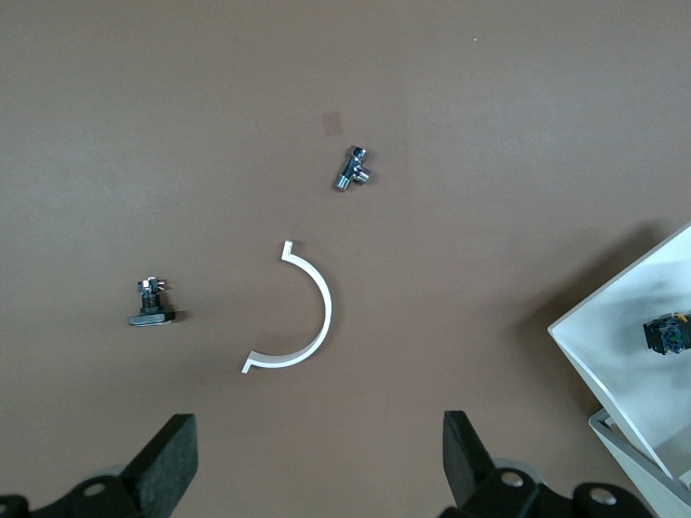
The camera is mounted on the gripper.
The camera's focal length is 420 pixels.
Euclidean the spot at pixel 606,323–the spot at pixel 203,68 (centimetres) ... 65.3
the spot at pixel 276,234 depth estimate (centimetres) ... 57.3
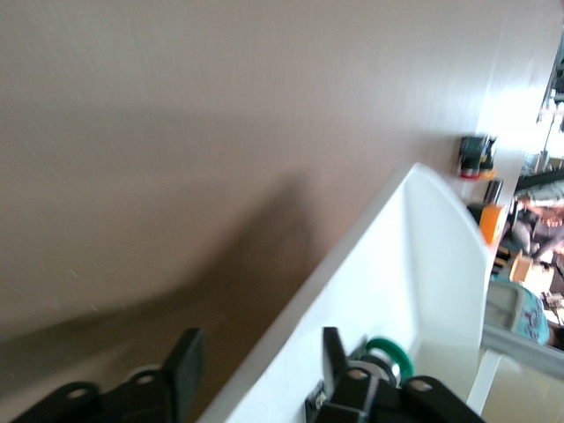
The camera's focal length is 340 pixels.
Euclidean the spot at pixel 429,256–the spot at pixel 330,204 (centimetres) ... 9.8
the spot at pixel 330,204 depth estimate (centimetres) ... 31.3
